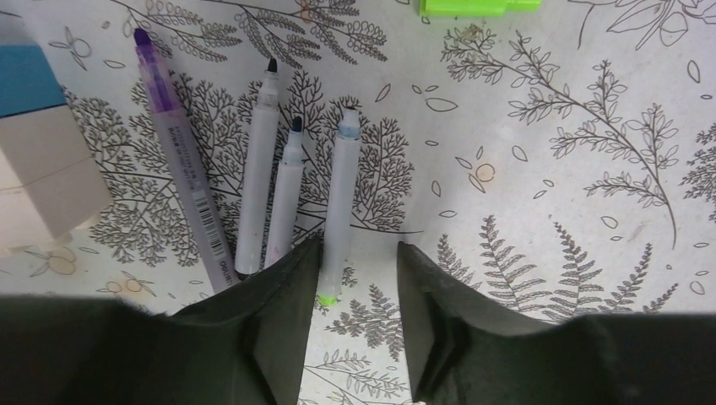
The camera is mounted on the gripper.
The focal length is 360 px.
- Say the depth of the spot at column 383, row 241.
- 15.1 cm
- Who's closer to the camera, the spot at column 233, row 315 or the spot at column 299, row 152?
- The spot at column 233, row 315
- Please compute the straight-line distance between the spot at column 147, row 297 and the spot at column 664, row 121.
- 22.1 cm
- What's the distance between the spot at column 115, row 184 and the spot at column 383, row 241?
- 10.8 cm
